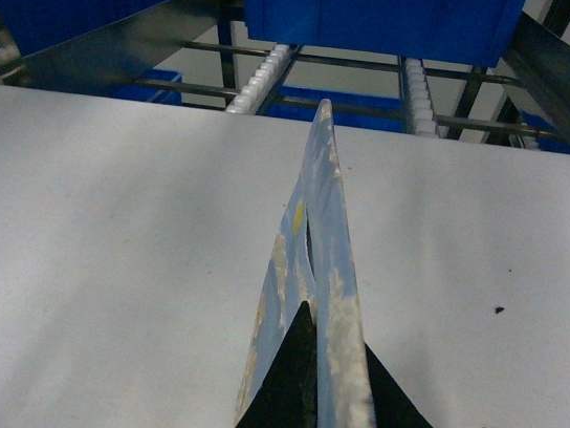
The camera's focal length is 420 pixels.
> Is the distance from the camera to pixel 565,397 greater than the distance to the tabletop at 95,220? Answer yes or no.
no
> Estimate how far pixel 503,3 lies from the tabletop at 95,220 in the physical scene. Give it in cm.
about 66.7 centimetres
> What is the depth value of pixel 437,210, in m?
about 0.295 metres
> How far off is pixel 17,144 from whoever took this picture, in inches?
about 13.7 inches
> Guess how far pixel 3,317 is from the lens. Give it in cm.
about 24.0 centimetres
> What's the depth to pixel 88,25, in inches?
about 26.3 inches
